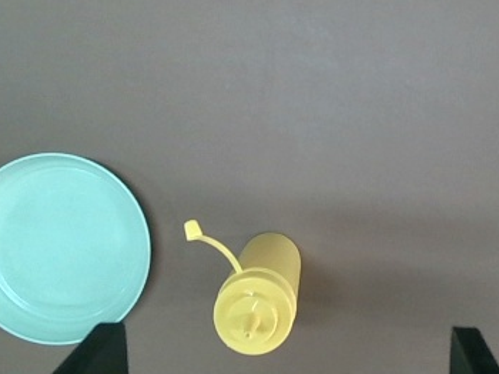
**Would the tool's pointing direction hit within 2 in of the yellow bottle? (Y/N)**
N

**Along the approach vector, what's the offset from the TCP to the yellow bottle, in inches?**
9.3 in

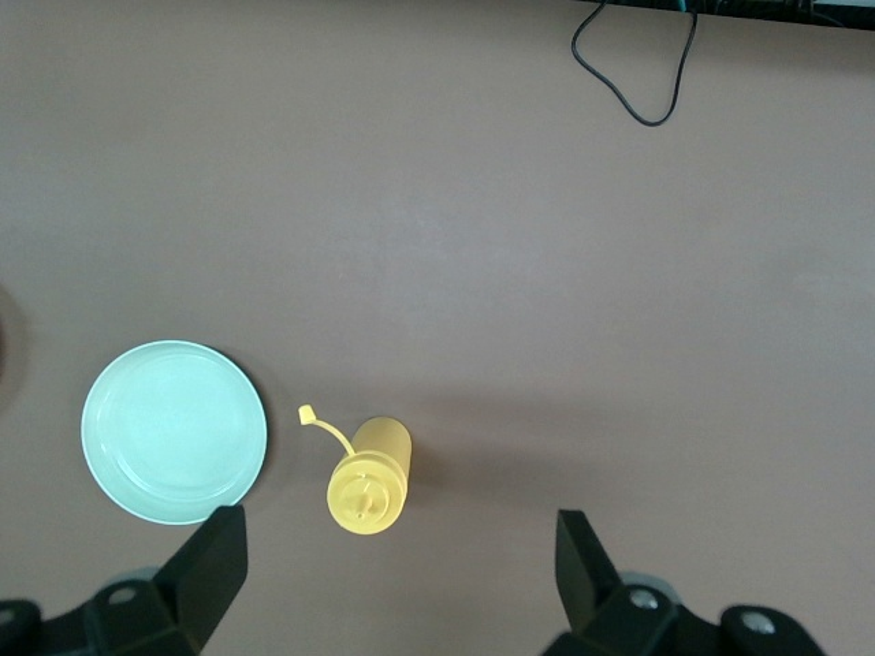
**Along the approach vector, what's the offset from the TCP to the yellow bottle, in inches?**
9.4 in

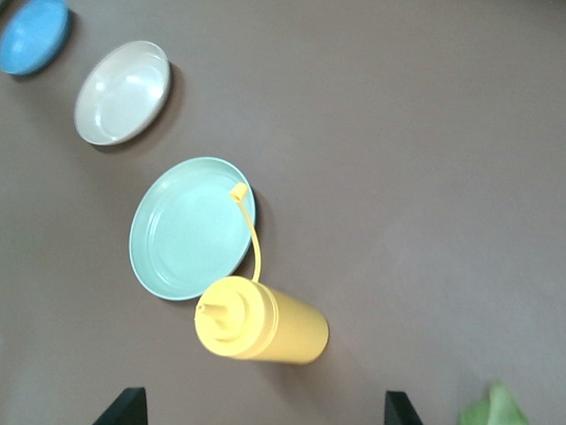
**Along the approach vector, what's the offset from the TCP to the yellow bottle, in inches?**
5.2 in

